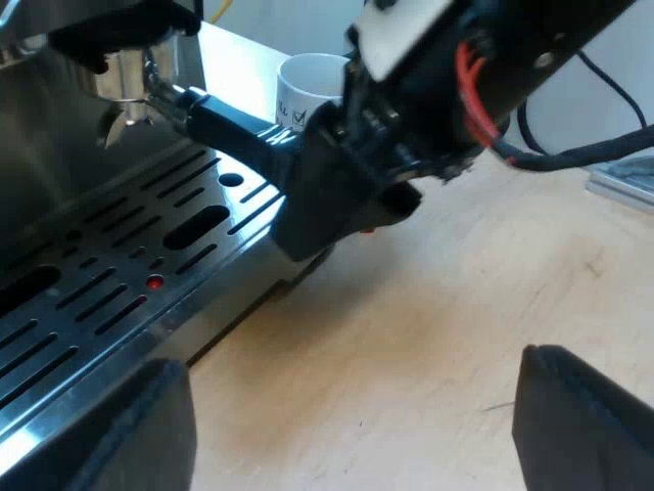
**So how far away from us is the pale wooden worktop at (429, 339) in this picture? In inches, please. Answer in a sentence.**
The pale wooden worktop at (429, 339) has a depth from the camera of 17.4 inches.

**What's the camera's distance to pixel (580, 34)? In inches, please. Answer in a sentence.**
The estimated depth of pixel (580, 34) from the camera is 8.8 inches.

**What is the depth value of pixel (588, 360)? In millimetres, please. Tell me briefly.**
Pixel (588, 360) appears at a camera distance of 442 millimetres.

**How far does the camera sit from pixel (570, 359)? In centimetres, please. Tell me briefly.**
The distance from the camera to pixel (570, 359) is 10.8 centimetres.

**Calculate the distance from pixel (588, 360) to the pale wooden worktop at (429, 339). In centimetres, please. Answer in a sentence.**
The actual distance between pixel (588, 360) and the pale wooden worktop at (429, 339) is close to 11.3 centimetres.

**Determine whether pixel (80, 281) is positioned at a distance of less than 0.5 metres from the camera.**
Yes

